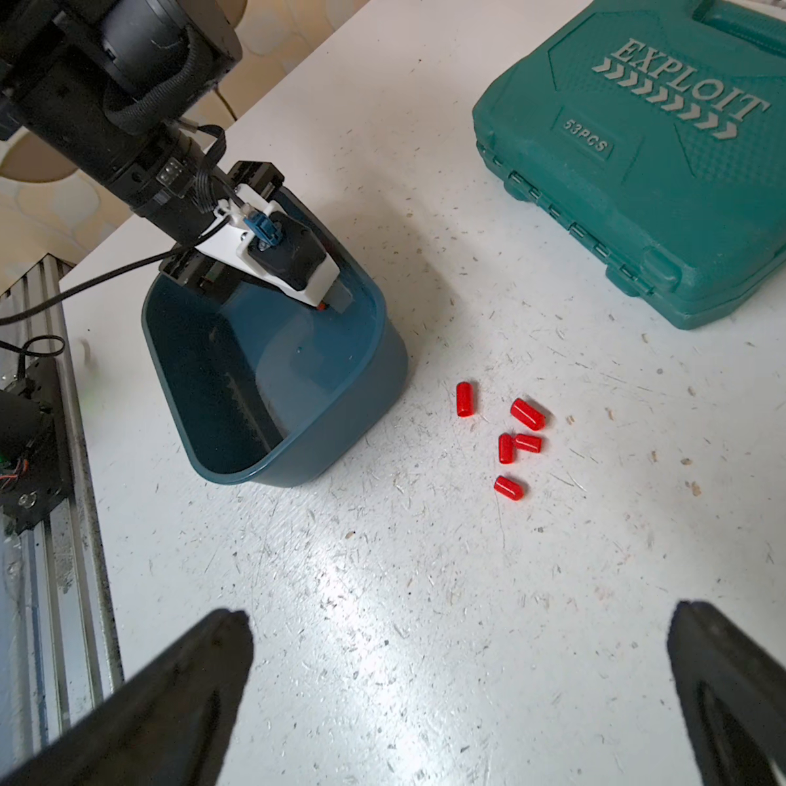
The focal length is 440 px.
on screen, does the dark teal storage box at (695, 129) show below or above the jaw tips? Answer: In the frame, the dark teal storage box at (695, 129) is above the jaw tips.
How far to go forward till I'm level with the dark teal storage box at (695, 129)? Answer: The dark teal storage box at (695, 129): 241 millimeters.
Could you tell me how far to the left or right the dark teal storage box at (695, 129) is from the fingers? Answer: I'd say 146 millimeters to the right.
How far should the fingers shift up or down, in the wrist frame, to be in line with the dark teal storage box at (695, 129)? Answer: Move 98 millimeters up.
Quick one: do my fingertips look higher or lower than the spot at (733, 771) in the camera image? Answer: The fingertips are higher in the camera image.
